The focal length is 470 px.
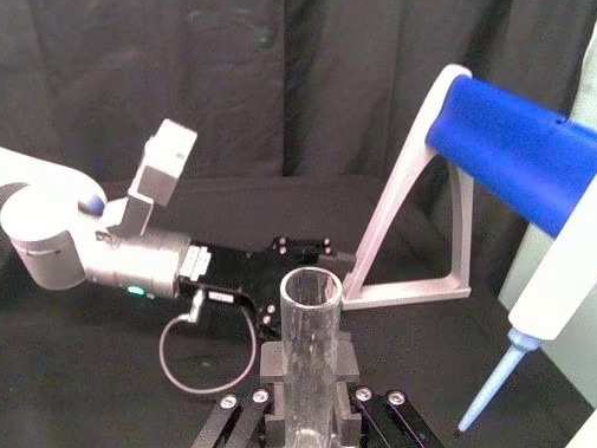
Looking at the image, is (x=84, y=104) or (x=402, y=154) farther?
(x=84, y=104)

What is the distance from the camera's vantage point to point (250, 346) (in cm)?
48.1

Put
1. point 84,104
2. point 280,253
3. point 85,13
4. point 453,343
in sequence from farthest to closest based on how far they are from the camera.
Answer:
1. point 84,104
2. point 85,13
3. point 453,343
4. point 280,253

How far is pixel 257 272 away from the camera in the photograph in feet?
1.30

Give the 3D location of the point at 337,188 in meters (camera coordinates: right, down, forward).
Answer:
(0.067, -0.062, 0.815)

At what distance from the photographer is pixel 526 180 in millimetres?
341

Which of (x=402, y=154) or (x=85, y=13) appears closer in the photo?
(x=402, y=154)

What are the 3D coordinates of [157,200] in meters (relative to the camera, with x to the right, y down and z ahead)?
(-0.094, -0.016, 0.306)

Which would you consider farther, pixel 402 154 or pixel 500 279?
pixel 500 279

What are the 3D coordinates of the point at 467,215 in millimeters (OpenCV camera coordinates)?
(186, -10, 524)

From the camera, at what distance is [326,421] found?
0.15 meters

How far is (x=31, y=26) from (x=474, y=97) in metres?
0.64

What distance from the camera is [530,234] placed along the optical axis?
0.91 m

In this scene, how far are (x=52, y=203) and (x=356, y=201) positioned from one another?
50.7 centimetres

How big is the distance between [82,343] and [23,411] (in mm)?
84

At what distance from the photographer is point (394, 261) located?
25.37 inches

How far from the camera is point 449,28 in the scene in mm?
747

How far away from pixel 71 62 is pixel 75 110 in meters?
0.08

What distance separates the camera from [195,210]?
0.72 m

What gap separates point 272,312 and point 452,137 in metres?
0.22

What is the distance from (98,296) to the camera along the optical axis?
0.53 m

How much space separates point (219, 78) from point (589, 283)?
1.994 feet

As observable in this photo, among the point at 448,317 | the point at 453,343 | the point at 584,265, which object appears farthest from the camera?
the point at 448,317
